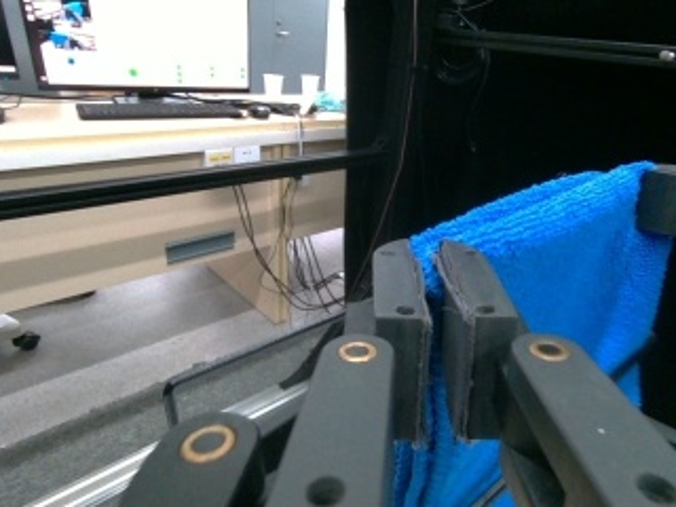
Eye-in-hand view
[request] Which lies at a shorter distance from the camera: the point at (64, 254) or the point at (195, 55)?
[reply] point at (64, 254)
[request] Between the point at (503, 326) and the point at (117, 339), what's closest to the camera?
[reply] point at (503, 326)
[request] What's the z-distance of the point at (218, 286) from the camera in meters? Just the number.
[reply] 1.97
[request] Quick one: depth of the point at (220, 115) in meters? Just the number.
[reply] 1.44
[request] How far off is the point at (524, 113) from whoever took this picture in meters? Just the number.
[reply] 1.15
